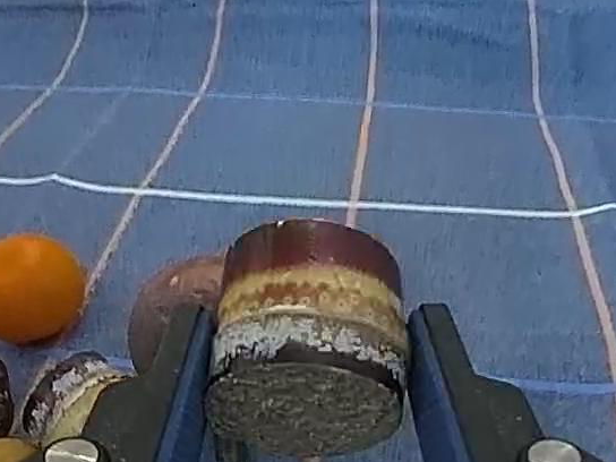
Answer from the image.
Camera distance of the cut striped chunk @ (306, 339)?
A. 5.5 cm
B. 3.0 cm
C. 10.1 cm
C.
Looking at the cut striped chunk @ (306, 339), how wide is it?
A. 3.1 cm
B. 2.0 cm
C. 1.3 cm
A.
